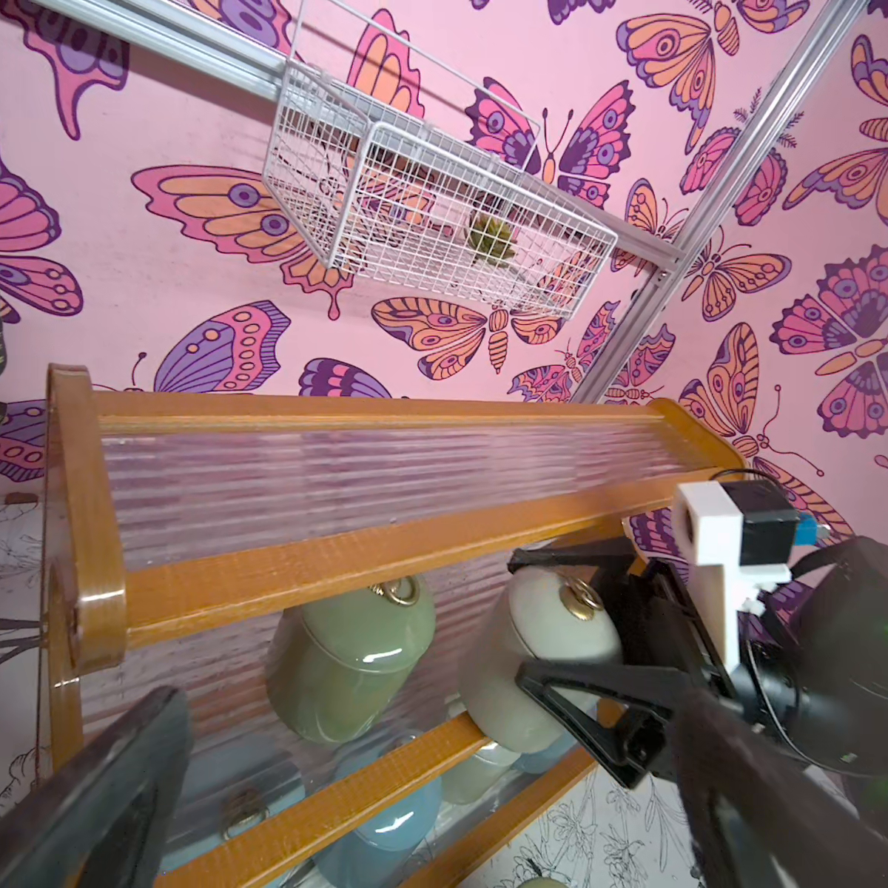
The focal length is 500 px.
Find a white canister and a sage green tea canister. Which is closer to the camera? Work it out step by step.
White canister: at (548, 621), depth ≈ 27.2 cm
Sage green tea canister: at (351, 642), depth ≈ 23.1 cm
Comparison: 23.1 < 27.2
Closer: sage green tea canister
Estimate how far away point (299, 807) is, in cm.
23.8
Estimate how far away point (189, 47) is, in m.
0.335
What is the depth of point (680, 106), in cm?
63.8
